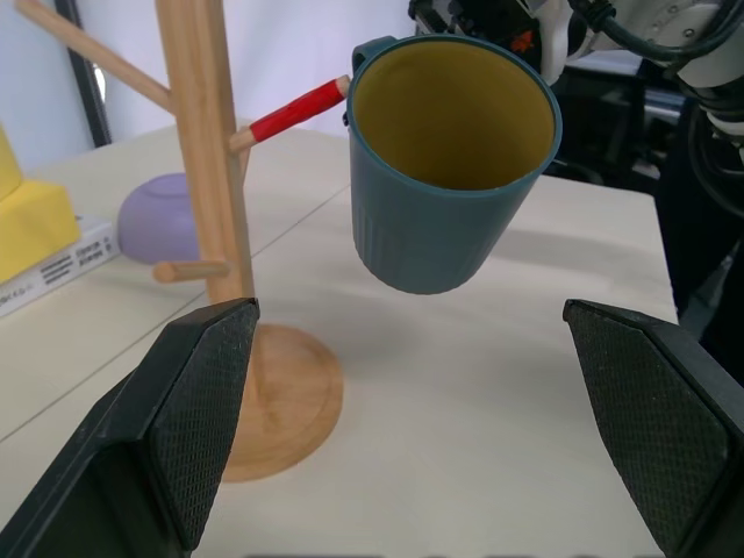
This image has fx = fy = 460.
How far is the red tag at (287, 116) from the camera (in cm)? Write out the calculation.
Physical span ≈ 4.4 cm
Edge pixels: (251, 134), (340, 90)
Span in the image = √((340 − 251)² + (134 − 90)²) = 99 px
Distance from the camera = focal length × physical span / span in the image = 460 × 4.4 / 99 = 20.4 cm
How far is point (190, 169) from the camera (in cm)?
20.3
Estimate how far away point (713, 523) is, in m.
0.060
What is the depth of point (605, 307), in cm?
9.4
